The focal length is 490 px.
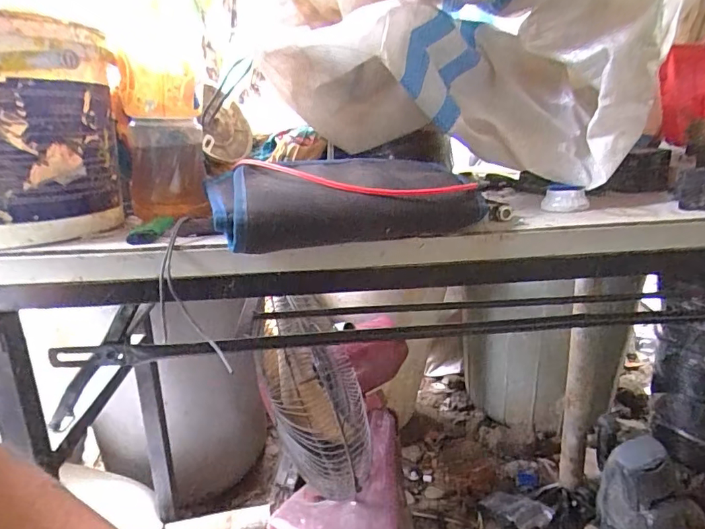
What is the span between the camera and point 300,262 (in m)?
0.425

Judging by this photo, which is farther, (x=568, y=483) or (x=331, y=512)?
(x=568, y=483)

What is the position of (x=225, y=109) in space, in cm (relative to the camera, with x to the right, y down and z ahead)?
(-16.2, -19.7, 61.6)

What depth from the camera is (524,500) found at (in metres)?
1.014

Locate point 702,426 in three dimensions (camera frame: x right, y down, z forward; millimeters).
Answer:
(787, 364, 1091)

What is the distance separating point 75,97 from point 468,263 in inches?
14.96

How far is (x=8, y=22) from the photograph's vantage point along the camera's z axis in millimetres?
370

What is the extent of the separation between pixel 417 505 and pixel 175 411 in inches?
22.41

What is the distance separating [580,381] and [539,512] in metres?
0.273

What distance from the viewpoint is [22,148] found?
1.317ft

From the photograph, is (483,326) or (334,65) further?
(483,326)

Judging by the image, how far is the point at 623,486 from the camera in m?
0.897

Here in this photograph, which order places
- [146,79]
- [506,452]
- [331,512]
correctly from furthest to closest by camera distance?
1. [506,452]
2. [331,512]
3. [146,79]

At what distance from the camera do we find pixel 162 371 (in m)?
0.937

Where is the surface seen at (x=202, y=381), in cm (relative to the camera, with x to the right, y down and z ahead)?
(-30.0, 23.4, 96.9)

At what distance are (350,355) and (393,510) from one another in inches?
11.33

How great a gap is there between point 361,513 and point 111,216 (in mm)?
699

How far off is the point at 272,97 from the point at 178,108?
111mm

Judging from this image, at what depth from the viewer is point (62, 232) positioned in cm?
43.4

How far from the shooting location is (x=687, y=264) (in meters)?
0.704

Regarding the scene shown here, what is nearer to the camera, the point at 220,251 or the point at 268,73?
the point at 220,251

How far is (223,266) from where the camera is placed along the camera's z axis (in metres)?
0.426

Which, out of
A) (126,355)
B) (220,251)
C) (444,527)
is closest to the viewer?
(220,251)
